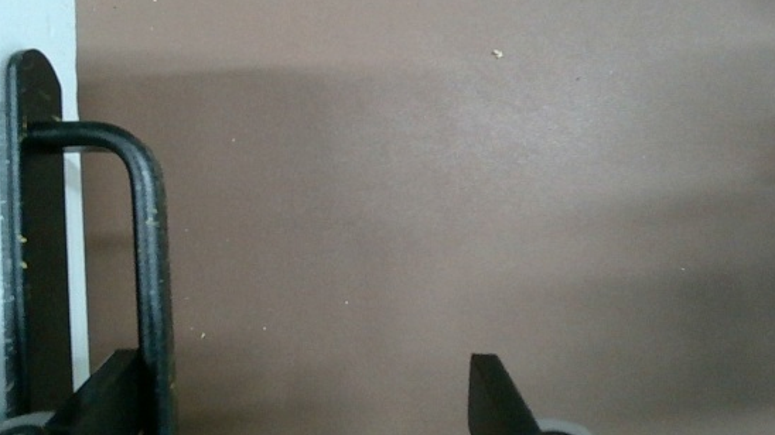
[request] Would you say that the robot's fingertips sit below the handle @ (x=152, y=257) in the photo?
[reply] yes
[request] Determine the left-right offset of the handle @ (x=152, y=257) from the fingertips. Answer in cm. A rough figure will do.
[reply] left 4
